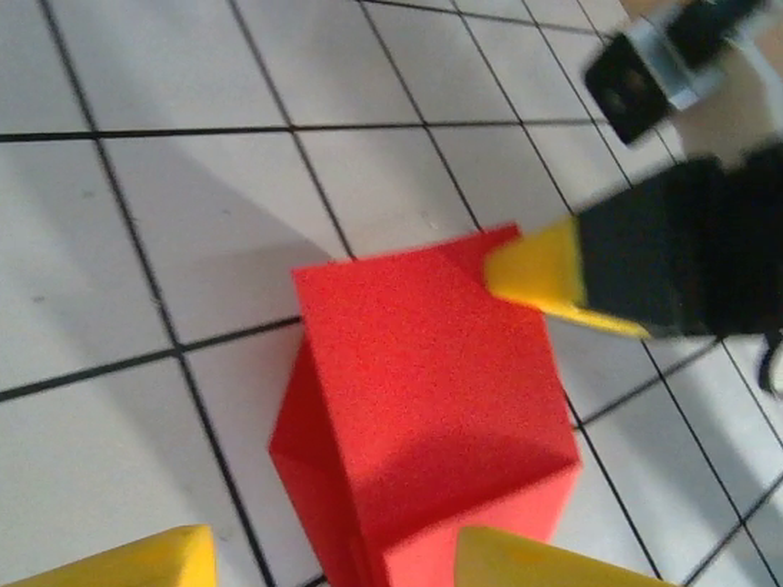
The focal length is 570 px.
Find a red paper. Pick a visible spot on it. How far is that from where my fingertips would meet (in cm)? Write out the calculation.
Where the fingertips would meet: at (333, 553), depth ≈ 9.4 cm
Red paper: at (424, 425), depth ≈ 20.8 cm
Ahead = object depth - fingertip depth = 20.8 - 9.4 = 11.4 cm
Right of the fingertips ≈ 3.5 cm
Down from the fingertips ≈ -0.5 cm
Total distance = sqrt(ahead^2 + right^2 + down^2) = sqrt(11.4^2 + 3.5^2 + (-0.5)^2) = 11.9 cm
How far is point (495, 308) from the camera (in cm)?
22.5
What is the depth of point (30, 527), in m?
0.17
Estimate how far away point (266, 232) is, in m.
0.26
